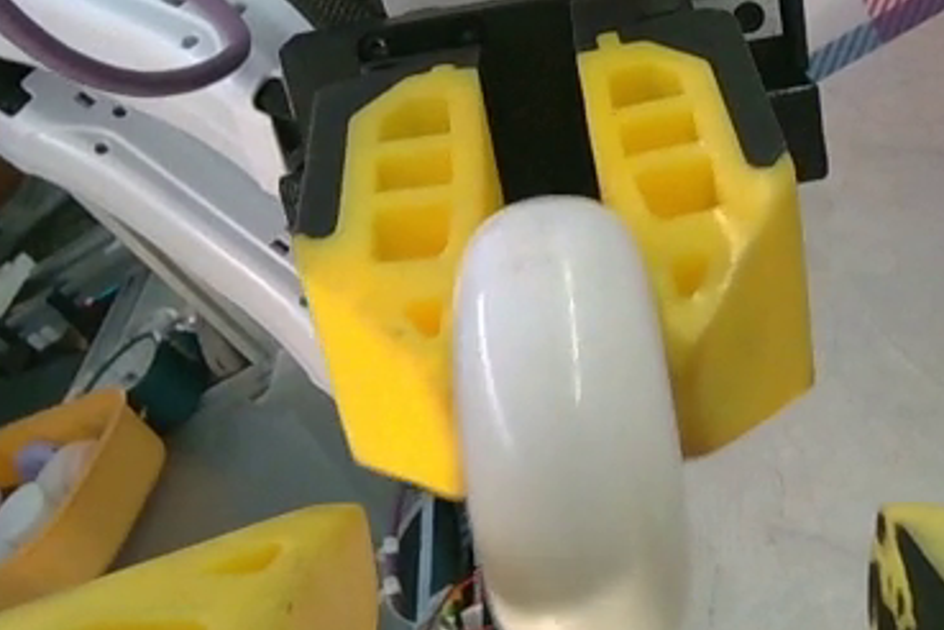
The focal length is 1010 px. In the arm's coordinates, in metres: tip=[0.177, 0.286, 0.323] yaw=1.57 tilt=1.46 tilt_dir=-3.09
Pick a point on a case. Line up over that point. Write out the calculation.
Case: at (566, 431)
Going straight down, the gripper lands at: (620, 557)
Error right in the image ~ 0.000 m
Error up in the image ~ 0.006 m
Image right, in the arm's axes = (cos(yaw), sin(yaw)) = (cos(1.57), sin(1.57)) = (0.001, 1.000)
Image up, in the arm's axes = (-sin(yaw), cos(yaw)) = (-1.000, 0.001)
Move = error right * image right + error up * image up = 0.000 * (0.001, 1.000) + 0.006 * (-1.000, 0.001) = (-0.006, 0.000) m
Goal = tip + move = (0.177, 0.286) + (-0.006, 0.000) = (0.171, 0.286) m
Distance to move = sqrt((-0.006)**2 + 0.000**2) = 0.006 m
Already lined up (within 0.02 m)? 0.006 < 0.02, so yes
